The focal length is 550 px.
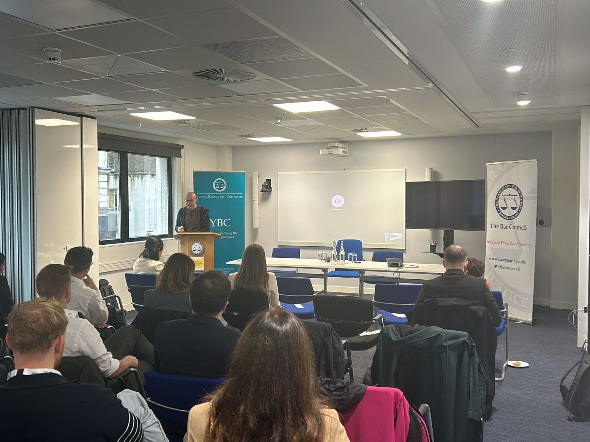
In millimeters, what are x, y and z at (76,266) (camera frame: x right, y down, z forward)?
(-1736, 365, 4303)

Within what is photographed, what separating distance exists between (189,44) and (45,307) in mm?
2353

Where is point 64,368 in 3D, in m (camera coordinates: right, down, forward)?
(-1.11, 0.71, 2.61)

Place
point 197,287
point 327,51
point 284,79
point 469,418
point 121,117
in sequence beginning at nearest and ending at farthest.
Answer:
point 197,287
point 469,418
point 327,51
point 284,79
point 121,117

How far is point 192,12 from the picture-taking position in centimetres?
311

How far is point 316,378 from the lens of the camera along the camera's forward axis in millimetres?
1512

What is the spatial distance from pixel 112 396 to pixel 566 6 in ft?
10.1

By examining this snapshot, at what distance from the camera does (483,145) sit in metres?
9.19

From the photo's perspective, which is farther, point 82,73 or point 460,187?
point 460,187

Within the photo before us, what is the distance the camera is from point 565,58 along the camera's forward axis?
4.25 metres

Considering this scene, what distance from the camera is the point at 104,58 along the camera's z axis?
407cm

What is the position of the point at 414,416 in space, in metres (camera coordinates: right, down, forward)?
(0.48, 0.79, 2.22)

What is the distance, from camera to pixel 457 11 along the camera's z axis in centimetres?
321

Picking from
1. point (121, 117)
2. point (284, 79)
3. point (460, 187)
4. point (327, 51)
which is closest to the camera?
point (327, 51)

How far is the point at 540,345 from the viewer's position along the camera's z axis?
252 inches

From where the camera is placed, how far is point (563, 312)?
831cm

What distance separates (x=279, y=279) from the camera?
6064 mm

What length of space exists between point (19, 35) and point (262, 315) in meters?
3.00

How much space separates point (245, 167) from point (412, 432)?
9.14 metres

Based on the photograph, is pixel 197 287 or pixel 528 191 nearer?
pixel 197 287

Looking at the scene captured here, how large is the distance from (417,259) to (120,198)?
5151mm

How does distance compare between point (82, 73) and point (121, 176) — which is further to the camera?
point (121, 176)

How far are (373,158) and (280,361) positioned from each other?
884 centimetres
